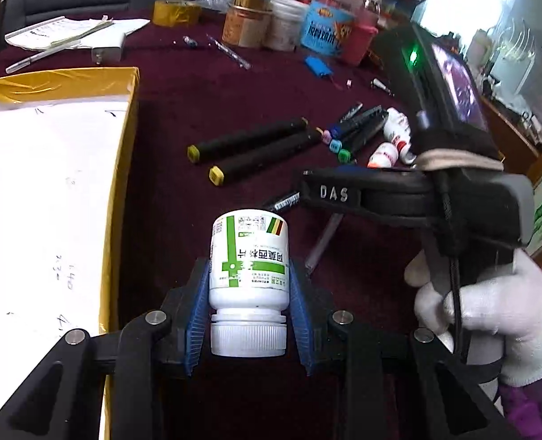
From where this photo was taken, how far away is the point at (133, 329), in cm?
About 6.9 cm.

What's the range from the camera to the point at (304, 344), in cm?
About 7.8 cm.

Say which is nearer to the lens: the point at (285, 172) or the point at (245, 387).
The point at (245, 387).

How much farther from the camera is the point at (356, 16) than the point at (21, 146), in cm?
About 25.8 cm.

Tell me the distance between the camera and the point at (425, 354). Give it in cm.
About 6.2 cm.

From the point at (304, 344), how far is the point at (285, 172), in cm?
About 18.8 cm.

